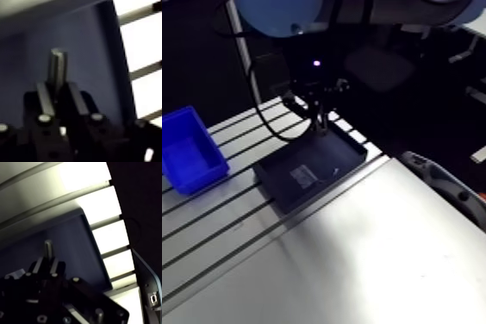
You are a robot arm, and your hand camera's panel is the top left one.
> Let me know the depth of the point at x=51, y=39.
22 cm or so.
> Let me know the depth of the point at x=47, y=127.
13 cm or so.
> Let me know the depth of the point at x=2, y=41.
21 cm or so.
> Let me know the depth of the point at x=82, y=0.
20 cm or so.
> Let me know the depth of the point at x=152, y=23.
25 cm or so.
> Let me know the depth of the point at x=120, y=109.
27 cm or so.
